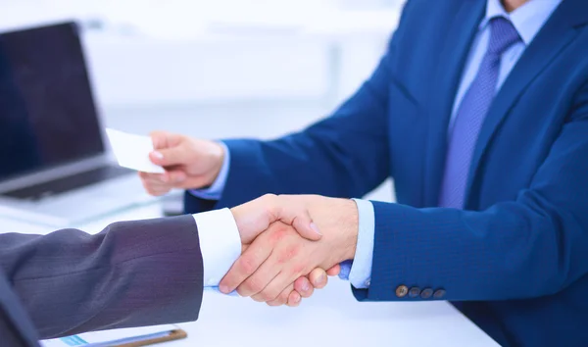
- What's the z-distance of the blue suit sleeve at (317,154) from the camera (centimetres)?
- 157.0 centimetres
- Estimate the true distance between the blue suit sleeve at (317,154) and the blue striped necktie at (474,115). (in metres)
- 0.255 metres
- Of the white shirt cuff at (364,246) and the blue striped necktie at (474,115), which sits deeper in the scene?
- The blue striped necktie
